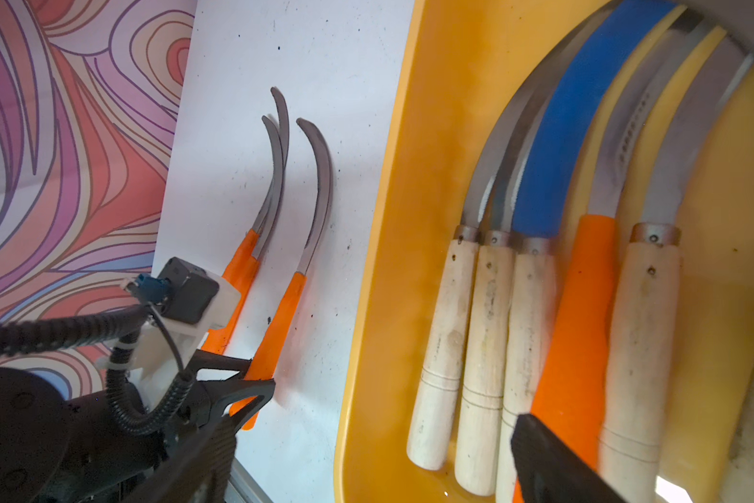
> With pixel columns counted from the left edge, is the centre column minus the blue blade's column positive or negative?
negative
> If you push the metal ferrule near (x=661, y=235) sideways from its left side, as seen from the camera, does it move toward the gripper or away from the gripper?
away from the gripper
